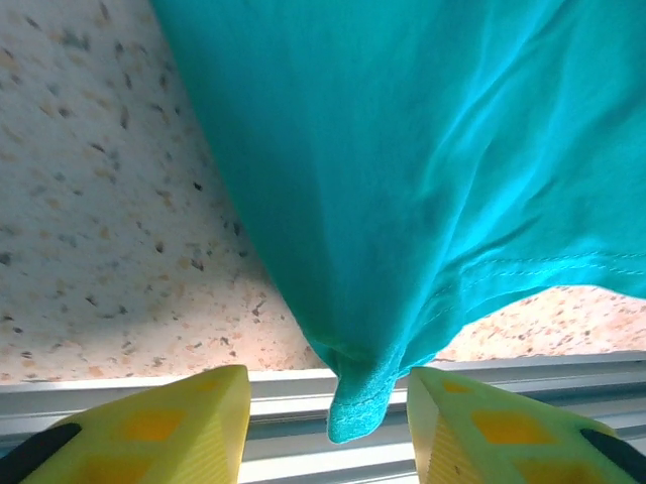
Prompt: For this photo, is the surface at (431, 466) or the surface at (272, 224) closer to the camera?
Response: The surface at (431, 466).

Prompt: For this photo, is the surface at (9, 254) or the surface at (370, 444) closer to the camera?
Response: The surface at (9, 254).

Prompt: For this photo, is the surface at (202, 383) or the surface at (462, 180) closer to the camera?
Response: The surface at (202, 383).

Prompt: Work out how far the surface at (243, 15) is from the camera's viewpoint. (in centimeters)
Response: 8.8 centimeters.

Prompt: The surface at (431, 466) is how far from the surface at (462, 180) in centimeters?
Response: 7.3 centimeters.

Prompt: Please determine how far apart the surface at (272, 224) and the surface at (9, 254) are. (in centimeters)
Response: 6.3 centimeters.

